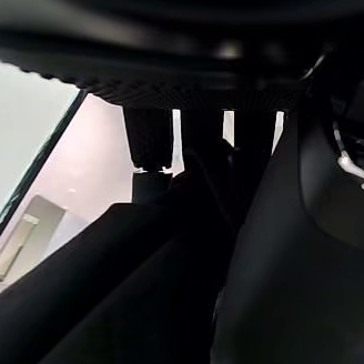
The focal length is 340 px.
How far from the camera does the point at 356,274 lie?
0.06 metres

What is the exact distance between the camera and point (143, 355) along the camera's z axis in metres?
0.08

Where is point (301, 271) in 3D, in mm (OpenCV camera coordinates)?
(22, 17, 61)

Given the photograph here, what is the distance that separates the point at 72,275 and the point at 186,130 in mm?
62

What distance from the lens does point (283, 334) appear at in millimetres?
69

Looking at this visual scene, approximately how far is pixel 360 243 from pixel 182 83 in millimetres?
44

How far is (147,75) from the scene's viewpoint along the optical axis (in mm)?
65

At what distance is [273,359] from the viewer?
0.07 m

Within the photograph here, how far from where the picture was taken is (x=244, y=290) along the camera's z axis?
0.231 ft

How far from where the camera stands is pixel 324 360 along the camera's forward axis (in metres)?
0.07

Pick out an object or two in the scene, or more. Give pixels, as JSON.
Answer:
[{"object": "dark cloth", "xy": [92, 340]}]

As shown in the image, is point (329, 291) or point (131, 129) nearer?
point (329, 291)

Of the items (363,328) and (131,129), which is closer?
(363,328)

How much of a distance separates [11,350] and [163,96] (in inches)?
2.49

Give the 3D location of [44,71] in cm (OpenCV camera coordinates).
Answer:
(-2.6, -2.1, 7.0)

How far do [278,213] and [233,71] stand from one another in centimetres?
2.8

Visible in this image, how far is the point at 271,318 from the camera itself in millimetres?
68

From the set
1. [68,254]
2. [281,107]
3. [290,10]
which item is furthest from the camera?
[68,254]
